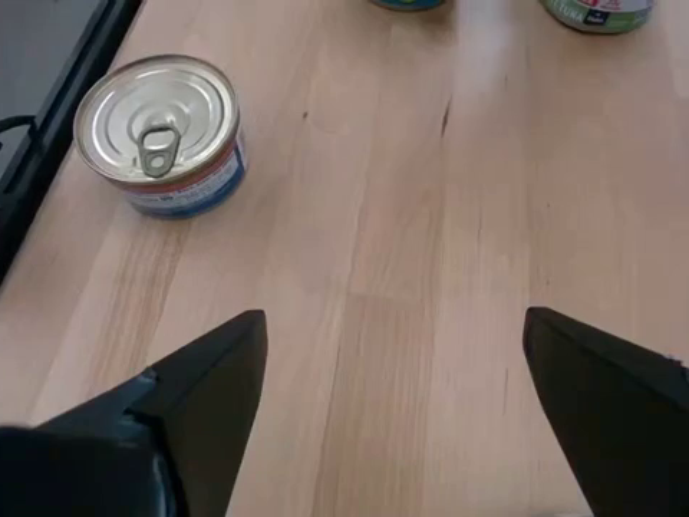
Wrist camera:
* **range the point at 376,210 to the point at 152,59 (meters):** 0.151
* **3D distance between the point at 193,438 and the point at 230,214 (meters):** 0.211
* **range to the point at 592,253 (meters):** 0.257
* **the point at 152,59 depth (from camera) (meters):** 0.259
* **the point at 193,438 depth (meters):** 0.071
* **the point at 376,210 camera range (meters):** 0.270
